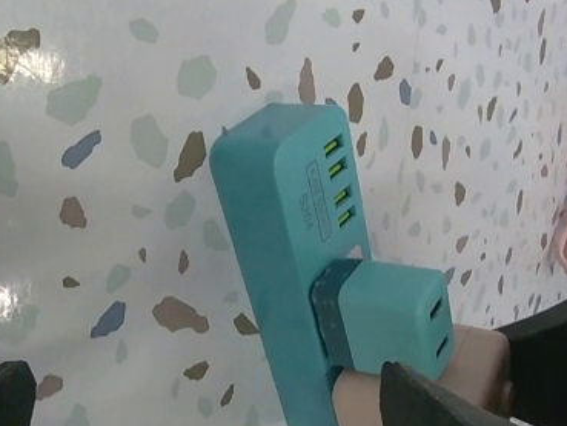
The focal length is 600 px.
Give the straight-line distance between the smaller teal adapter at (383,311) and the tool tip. I'd put it at 9 centimeters.
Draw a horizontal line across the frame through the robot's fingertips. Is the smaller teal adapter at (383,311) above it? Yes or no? Yes.
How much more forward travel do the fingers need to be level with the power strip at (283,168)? 9 centimeters.
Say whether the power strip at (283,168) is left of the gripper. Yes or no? No.
